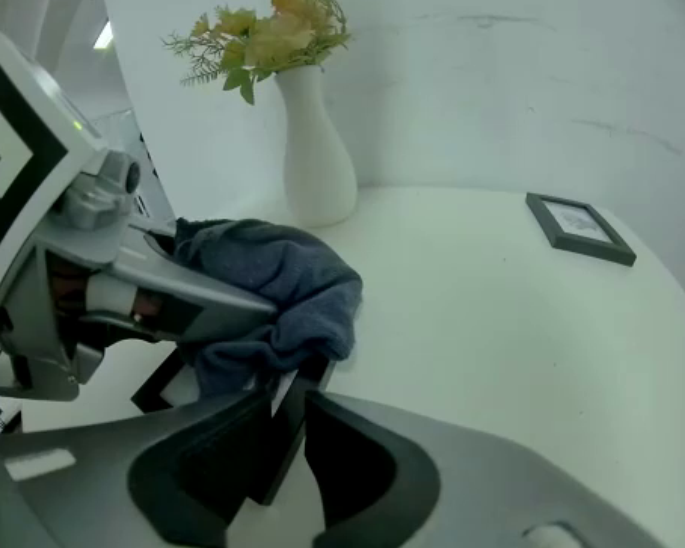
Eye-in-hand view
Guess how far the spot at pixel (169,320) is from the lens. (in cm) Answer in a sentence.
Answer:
In camera coordinates, the spot at pixel (169,320) has a depth of 7.7 centimeters.
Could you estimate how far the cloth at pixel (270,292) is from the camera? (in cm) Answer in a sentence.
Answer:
The camera sees the cloth at pixel (270,292) at a depth of 12.9 centimeters.
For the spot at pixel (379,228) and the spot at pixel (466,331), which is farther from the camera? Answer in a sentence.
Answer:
Checking the spot at pixel (379,228) against the spot at pixel (466,331), the farther from the camera turns out to be the spot at pixel (379,228).
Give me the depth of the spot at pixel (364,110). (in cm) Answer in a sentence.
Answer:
The depth at the spot at pixel (364,110) is 37.4 centimeters.
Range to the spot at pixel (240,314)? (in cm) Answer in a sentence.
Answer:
From the lens, the spot at pixel (240,314) is about 10.6 centimeters away.
